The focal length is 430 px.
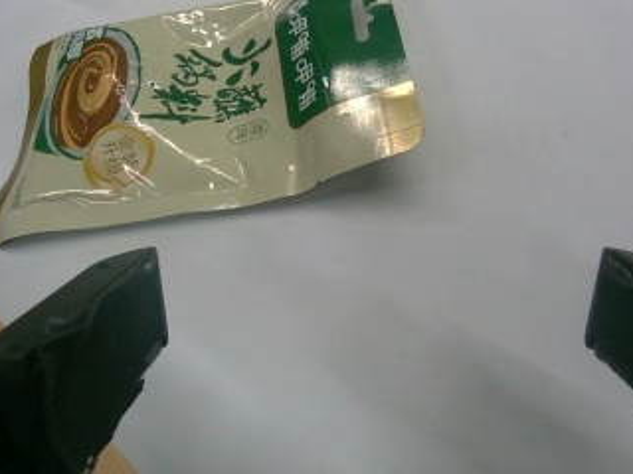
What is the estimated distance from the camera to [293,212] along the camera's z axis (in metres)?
0.17

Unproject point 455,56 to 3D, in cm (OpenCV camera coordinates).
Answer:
(6.3, -8.2, 19.1)

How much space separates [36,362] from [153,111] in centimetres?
14.7

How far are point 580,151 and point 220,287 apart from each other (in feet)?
0.47

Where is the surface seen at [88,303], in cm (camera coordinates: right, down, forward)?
(-3.5, 1.0, 6.8)

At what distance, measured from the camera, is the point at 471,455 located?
0.395ft

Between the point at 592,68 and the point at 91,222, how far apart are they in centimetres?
21.5

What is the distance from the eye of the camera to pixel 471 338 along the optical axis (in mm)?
134

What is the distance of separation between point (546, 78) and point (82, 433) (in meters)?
0.20

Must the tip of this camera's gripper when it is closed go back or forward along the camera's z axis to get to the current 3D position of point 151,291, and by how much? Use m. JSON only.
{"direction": "back", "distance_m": 0.027}

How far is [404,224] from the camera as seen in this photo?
157 millimetres

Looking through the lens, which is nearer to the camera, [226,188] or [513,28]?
[226,188]

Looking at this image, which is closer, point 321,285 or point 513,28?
point 321,285

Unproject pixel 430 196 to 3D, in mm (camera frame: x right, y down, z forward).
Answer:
(43, -15, 160)

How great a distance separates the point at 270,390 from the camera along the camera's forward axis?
5.45 inches

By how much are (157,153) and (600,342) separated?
16.3 centimetres

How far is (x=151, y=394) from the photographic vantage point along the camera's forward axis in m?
0.14

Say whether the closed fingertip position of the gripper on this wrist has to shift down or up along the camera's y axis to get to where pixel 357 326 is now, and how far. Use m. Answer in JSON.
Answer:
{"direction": "down", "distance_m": 0.023}

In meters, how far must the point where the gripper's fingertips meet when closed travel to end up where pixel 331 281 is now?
0.04

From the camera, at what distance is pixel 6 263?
180 mm

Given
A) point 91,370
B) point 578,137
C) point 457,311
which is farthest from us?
point 578,137

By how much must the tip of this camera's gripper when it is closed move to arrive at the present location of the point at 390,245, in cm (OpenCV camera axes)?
(1.2, -0.3, 4.2)

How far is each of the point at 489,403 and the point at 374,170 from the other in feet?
0.30

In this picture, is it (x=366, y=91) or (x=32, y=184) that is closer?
(x=366, y=91)

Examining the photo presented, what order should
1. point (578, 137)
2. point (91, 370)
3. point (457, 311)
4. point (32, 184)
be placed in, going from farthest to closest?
1. point (32, 184)
2. point (578, 137)
3. point (457, 311)
4. point (91, 370)

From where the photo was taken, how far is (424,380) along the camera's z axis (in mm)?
132

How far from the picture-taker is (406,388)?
0.13 meters
